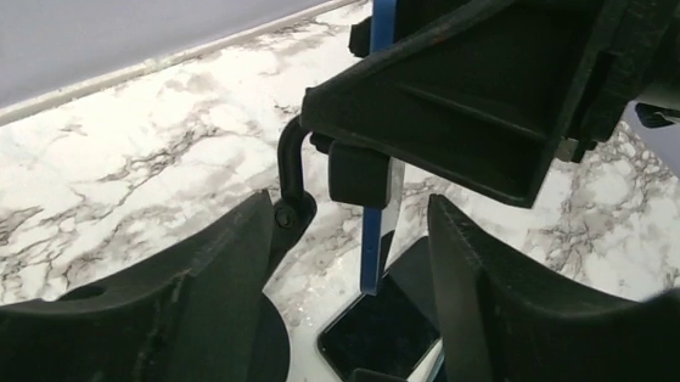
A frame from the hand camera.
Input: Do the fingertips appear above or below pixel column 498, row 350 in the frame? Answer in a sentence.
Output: In the frame, the fingertips are above pixel column 498, row 350.
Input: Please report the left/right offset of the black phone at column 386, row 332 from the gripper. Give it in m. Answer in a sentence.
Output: The side-to-side move that centers the gripper on the black phone at column 386, row 332 is 0.020 metres to the right.
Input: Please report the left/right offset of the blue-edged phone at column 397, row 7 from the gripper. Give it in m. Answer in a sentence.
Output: The side-to-side move that centers the gripper on the blue-edged phone at column 397, row 7 is 0.015 metres to the right.
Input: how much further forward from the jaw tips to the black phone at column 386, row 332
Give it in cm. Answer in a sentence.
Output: For the fingertips to be even with the black phone at column 386, row 332, the arm must advance 4.9 centimetres.
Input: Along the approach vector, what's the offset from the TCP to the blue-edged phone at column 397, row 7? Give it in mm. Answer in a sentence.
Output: In the gripper's forward direction, the gap from the tips to the blue-edged phone at column 397, row 7 measures 49 millimetres.
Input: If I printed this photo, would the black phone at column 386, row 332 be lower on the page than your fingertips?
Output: Yes.
